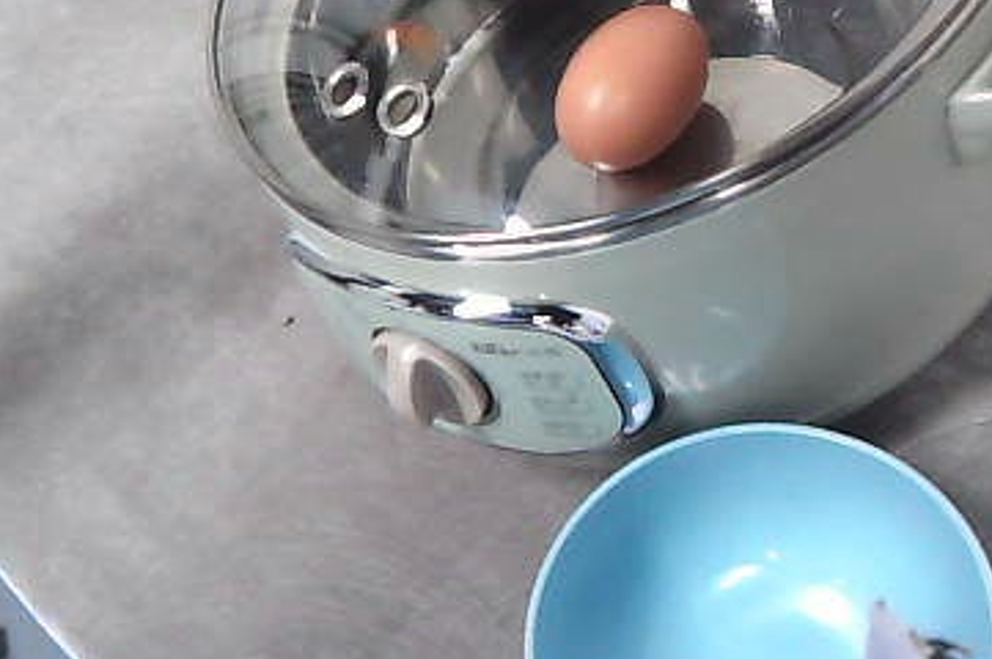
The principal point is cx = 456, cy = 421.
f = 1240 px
### With axes x right, y down, z forward, give the vector in cm that goes from the camera to the brown egg.
(5.7, -11.0, 38.7)

